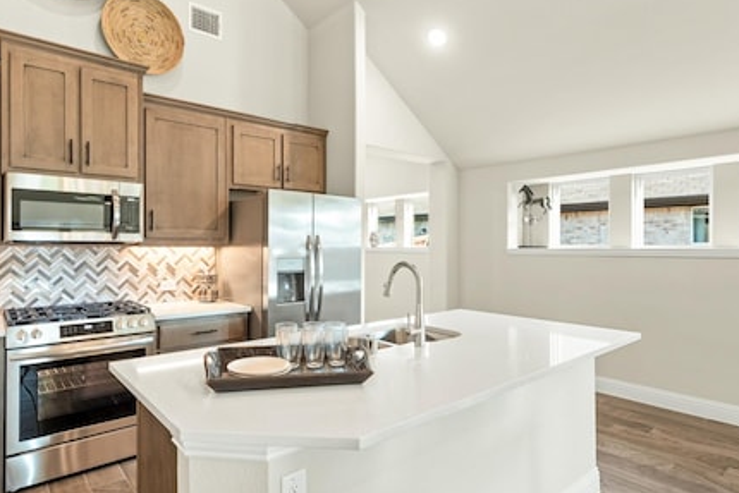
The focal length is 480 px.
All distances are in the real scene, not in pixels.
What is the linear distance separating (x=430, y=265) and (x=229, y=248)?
8.27 ft

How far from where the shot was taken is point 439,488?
1.71 metres

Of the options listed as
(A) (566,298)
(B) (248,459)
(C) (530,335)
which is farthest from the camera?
(A) (566,298)

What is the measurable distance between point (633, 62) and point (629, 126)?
652 millimetres

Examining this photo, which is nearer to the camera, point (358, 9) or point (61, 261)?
point (61, 261)

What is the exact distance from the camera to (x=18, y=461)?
2.39 m

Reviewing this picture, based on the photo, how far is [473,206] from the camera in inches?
204

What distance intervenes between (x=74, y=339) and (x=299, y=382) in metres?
1.82

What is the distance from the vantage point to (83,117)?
2.76 m

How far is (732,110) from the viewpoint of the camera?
11.3ft

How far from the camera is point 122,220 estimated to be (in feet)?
9.53

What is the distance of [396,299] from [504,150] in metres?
2.41

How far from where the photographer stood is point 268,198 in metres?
3.19

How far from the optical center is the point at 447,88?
432 cm

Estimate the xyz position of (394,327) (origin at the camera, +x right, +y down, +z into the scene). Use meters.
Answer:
(0.12, 0.41, 2.45)

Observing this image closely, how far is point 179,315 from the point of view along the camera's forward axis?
298cm

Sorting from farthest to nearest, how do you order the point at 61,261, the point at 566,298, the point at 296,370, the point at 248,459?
the point at 566,298
the point at 61,261
the point at 296,370
the point at 248,459

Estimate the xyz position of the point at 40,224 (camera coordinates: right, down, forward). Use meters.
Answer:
(-1.89, -0.13, 2.60)

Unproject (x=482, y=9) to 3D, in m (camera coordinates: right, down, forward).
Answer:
(0.80, -1.71, 3.49)

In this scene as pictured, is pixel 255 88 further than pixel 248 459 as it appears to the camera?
Yes

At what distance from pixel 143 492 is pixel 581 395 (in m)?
2.05

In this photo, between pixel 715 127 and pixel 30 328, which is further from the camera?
pixel 715 127

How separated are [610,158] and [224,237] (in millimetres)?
3289
